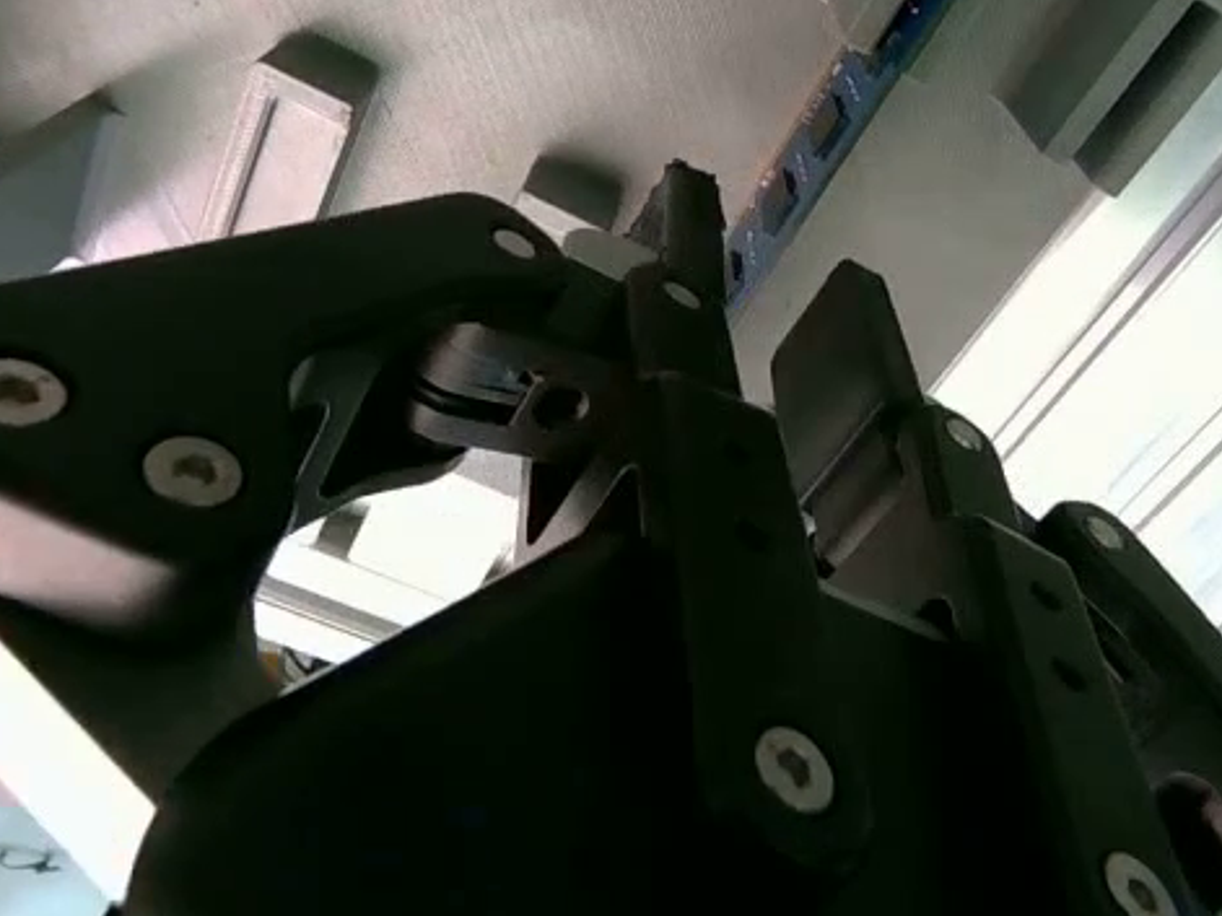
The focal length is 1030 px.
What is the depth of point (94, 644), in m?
0.067
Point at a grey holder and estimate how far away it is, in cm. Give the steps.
Position in the image: (310, 89)
Edges: (234, 129), (340, 164)
Span in the image = √((340 - 234)² + (164 - 129)²) = 112 px
Real span ≈ 1.8 cm
Distance = focal length × real span / span in the image = 1030 × 1.8 / 112 = 16.6 cm
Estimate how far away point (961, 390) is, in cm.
21.4
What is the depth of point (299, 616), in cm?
25.4
